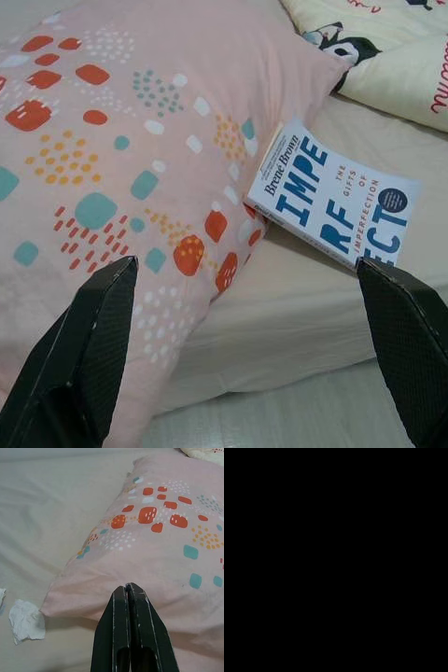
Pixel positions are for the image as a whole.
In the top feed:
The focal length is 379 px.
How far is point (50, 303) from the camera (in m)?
0.278
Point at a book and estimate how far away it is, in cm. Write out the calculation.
Location: (333, 199)
Opposite edges: (261, 163), (404, 236)
Span in pixels = sqrt((404 - 261)**2 + (236 - 163)**2) = 161 px
Physical span ~ 19.8 cm
Depth = focal length * physical span / span in pixels = 379 * 19.8 / 161 = 46.6 cm
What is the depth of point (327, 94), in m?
0.583
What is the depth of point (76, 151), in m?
0.320
